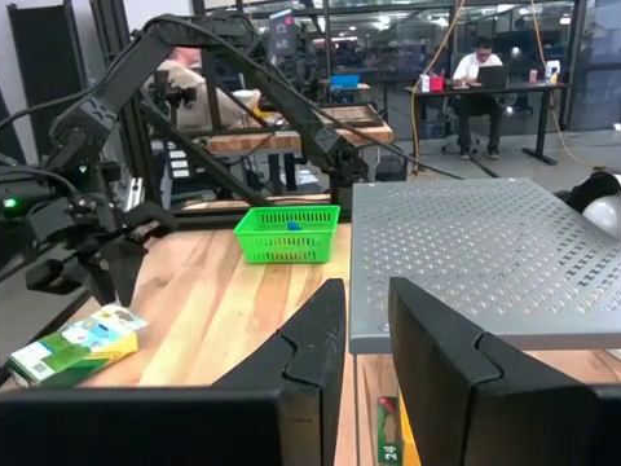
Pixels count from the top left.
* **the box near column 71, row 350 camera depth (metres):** 0.43
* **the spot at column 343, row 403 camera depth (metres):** 0.37
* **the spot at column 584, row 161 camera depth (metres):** 3.54
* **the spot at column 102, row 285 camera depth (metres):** 0.51
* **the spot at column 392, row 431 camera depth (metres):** 0.34
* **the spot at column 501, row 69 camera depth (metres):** 3.44
